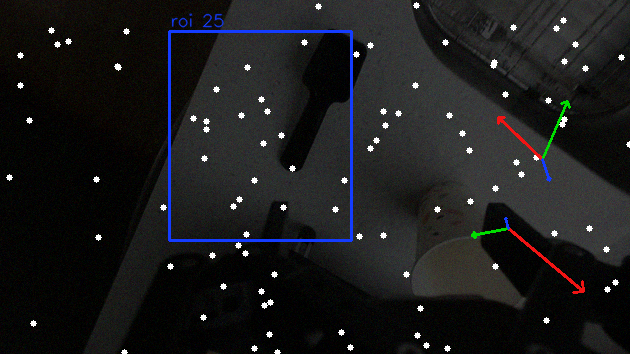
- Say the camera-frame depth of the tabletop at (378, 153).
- 36.2 cm.
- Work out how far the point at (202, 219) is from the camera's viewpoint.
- 43.8 cm.
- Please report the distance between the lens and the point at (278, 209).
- 14.6 cm.
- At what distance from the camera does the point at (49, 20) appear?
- 134.1 cm.
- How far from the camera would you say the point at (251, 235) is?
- 43.9 cm.
